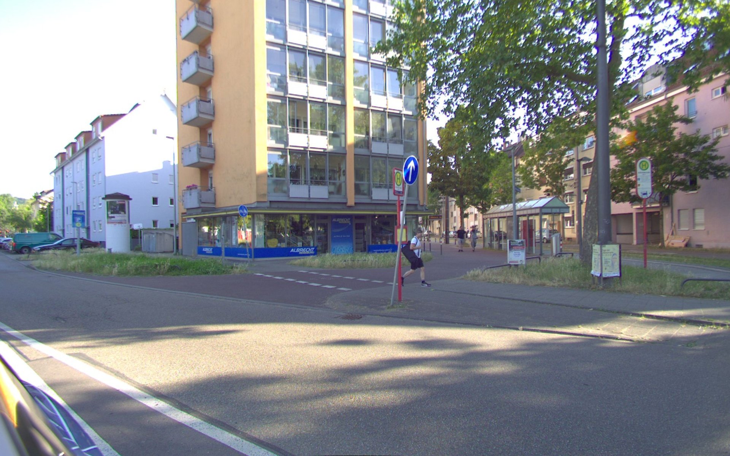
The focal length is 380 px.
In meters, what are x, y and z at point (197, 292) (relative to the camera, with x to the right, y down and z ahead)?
(-4.61, 1.83, 10.79)

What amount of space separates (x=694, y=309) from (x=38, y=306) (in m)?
13.9

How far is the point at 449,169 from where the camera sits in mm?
35091

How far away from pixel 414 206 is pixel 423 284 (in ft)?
43.7

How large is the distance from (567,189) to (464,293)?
41295mm

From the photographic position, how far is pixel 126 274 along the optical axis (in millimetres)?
15101

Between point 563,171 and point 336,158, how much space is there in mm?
28959

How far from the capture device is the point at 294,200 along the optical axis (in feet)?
67.4

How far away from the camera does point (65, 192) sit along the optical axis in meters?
59.2

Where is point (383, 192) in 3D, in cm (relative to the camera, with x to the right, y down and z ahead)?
(144, -204, 2297)

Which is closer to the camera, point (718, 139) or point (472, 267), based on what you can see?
point (472, 267)

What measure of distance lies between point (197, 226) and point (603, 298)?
23716 millimetres

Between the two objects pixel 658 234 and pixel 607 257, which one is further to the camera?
pixel 658 234

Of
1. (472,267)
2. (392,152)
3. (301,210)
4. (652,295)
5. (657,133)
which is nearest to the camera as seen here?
(652,295)

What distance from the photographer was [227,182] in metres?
23.0

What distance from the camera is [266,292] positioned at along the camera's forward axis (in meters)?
10.8

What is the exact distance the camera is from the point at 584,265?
42.5ft

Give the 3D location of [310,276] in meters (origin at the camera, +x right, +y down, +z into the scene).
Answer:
(-1.84, 1.82, 14.42)

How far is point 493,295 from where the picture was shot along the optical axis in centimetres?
946

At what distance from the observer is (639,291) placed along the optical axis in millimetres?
9647

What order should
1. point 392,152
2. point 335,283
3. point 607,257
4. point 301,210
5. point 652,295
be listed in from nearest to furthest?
point 652,295 → point 607,257 → point 335,283 → point 301,210 → point 392,152

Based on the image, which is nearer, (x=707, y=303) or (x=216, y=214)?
(x=707, y=303)

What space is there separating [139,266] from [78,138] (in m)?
48.9
